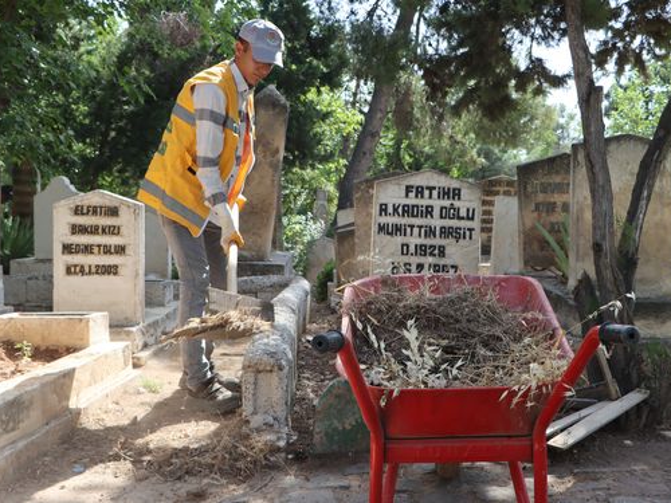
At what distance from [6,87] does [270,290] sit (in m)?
4.32

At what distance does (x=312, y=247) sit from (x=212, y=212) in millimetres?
12533

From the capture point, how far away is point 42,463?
3848mm

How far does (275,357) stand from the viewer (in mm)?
3980

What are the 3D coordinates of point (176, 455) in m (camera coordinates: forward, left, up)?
(3.80, 0.76, -0.98)

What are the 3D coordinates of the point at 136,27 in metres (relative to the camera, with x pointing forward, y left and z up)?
(12.15, 3.06, 3.44)

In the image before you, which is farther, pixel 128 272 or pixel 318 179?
pixel 318 179

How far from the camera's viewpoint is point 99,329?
5.25 metres

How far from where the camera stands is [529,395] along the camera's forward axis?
8.10 ft

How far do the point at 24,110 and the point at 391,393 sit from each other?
9.72 metres

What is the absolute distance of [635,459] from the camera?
3997 mm

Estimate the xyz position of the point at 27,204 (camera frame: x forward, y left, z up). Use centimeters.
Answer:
(1606, 622, 95)

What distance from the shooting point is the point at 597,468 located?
384cm

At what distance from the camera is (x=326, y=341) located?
7.46ft

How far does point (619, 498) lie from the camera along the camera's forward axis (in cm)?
338

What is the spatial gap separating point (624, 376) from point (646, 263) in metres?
1.72

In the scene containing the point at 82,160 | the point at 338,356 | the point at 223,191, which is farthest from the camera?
the point at 82,160

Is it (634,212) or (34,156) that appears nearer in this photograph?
(634,212)

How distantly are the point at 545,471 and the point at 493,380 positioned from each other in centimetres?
34

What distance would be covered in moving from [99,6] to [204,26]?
154cm

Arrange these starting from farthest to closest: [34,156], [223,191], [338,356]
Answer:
[34,156] → [223,191] → [338,356]

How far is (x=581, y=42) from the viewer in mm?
4602

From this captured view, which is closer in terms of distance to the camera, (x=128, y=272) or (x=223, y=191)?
(x=223, y=191)
